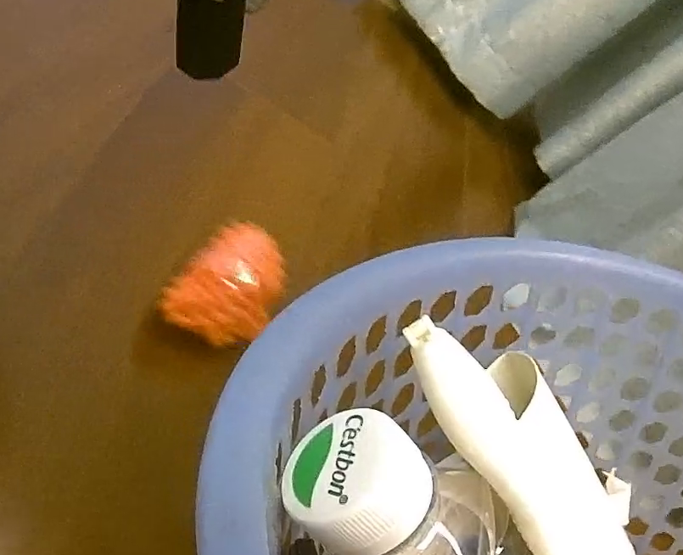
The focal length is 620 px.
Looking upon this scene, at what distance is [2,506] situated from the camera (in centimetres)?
19.5

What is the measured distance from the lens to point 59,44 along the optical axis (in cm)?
34.2

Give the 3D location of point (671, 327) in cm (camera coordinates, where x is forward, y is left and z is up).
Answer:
(19.4, -11.4, -1.3)

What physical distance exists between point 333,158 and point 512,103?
0.281 meters

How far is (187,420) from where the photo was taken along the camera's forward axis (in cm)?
26.0

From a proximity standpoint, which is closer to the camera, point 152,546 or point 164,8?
point 152,546

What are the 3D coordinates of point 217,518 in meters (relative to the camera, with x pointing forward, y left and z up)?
(0.089, 0.019, -0.036)

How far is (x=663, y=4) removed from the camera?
0.505 meters

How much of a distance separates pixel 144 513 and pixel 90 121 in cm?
21.4

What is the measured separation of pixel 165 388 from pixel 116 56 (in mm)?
226

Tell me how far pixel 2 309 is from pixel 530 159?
1.787ft

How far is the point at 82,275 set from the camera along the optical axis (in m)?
0.268

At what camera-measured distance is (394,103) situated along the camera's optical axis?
53.0 cm

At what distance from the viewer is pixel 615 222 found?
0.451 meters

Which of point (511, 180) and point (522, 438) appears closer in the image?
point (522, 438)

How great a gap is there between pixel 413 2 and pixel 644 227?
0.361m

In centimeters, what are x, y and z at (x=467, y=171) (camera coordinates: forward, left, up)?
(53.8, -11.1, 9.4)

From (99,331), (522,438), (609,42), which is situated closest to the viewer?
(522,438)

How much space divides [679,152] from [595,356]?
309mm

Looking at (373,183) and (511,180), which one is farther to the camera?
(511,180)

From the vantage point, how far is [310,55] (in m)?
0.492

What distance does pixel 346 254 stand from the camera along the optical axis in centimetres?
38.1

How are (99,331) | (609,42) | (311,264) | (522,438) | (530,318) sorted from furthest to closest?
(609,42)
(311,264)
(99,331)
(530,318)
(522,438)
